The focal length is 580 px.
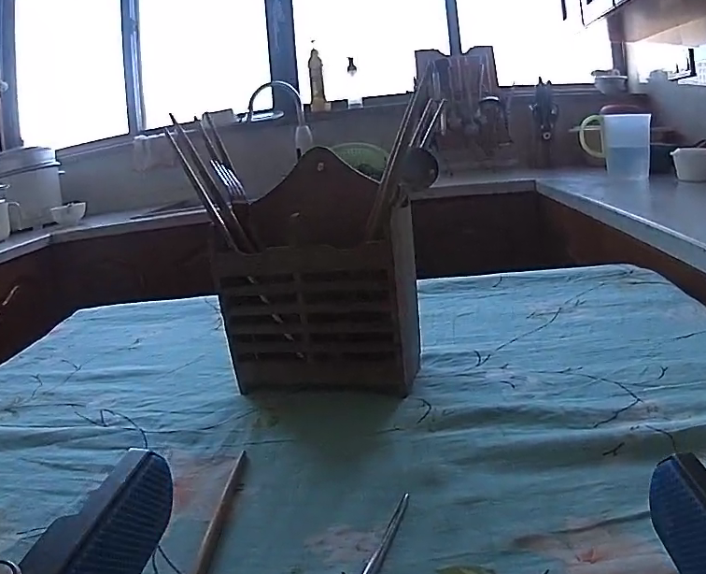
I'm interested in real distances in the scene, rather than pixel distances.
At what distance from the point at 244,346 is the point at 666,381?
31.1cm

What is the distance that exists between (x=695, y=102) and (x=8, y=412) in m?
1.854

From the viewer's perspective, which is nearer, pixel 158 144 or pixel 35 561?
pixel 35 561

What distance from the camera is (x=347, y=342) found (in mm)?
406

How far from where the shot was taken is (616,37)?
195.4cm

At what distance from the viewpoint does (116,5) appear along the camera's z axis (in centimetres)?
209.0

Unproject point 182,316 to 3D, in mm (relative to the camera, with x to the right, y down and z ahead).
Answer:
(-207, 35, 674)

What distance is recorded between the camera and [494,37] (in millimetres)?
2126

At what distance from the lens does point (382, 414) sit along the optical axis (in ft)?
1.235

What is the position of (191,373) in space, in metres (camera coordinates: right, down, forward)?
(-0.143, 0.076, 0.492)

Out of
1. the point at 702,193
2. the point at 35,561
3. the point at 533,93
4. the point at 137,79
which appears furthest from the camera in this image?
the point at 137,79

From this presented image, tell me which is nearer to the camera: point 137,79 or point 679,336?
point 679,336

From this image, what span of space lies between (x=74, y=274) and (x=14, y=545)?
57.58 inches

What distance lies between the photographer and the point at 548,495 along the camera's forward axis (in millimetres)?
260

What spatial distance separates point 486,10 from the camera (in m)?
2.110

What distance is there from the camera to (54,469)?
0.347 metres

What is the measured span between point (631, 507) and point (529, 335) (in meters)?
0.253

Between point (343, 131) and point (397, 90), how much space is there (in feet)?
1.114

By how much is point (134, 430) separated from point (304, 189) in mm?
227

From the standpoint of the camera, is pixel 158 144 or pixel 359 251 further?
pixel 158 144

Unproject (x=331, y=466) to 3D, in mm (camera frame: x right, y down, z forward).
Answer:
(-14, 103, 320)

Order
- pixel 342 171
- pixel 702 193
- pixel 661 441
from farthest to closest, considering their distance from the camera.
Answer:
pixel 702 193 → pixel 342 171 → pixel 661 441

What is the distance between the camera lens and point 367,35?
2.130m
